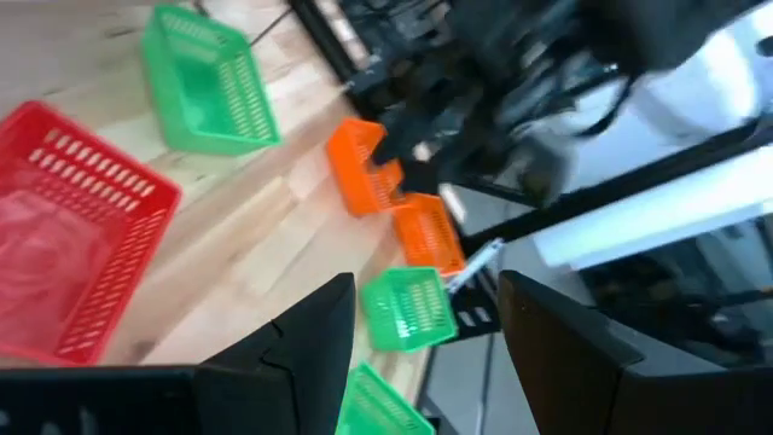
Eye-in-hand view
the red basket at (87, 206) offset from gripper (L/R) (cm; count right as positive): -26
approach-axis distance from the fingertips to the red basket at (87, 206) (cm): 20
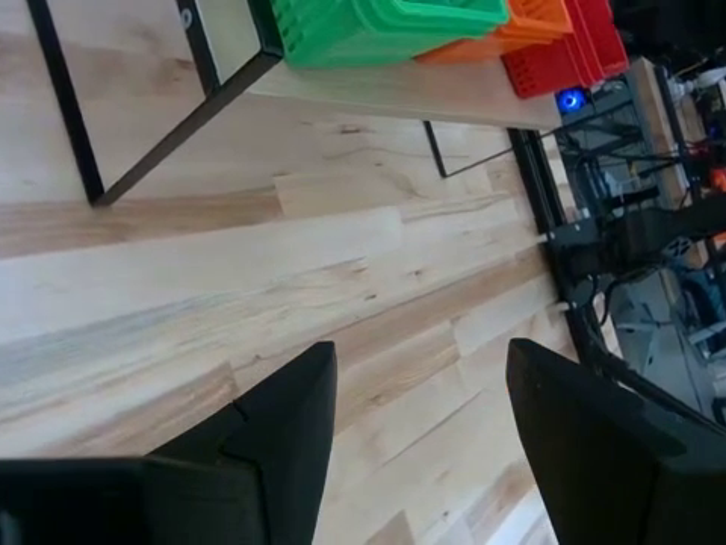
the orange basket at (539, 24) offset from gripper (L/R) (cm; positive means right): 9
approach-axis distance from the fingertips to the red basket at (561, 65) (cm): 33
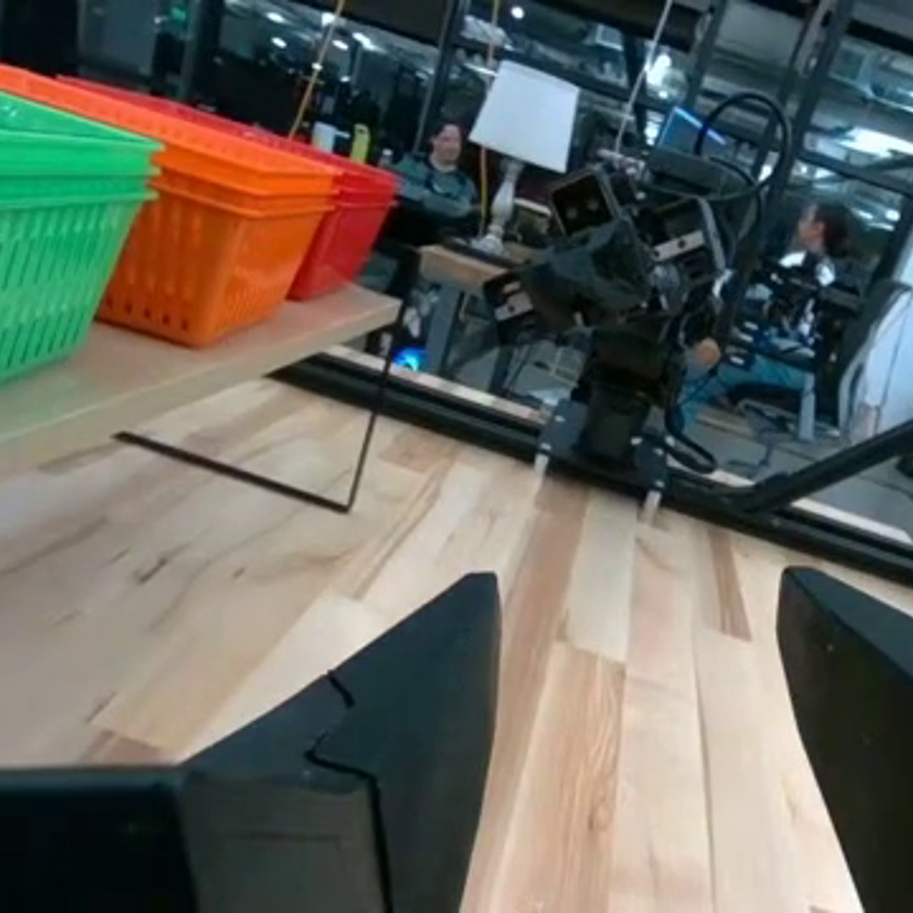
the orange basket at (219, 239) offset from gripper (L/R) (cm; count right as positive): -14
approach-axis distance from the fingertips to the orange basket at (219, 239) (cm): 21
